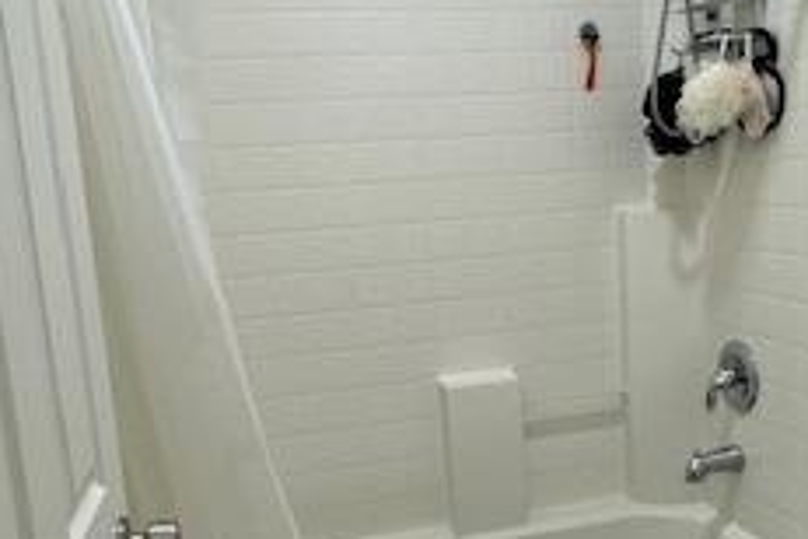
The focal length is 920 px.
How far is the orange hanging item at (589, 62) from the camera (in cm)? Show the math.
Opposite edges: (589, 21), (589, 93)
True size ≈ 17.8 cm
Size in the image = 93 - 21 = 72 px
Depth = focal length · true size / size in the image = 920 · 17.8 / 72 = 227.4 cm
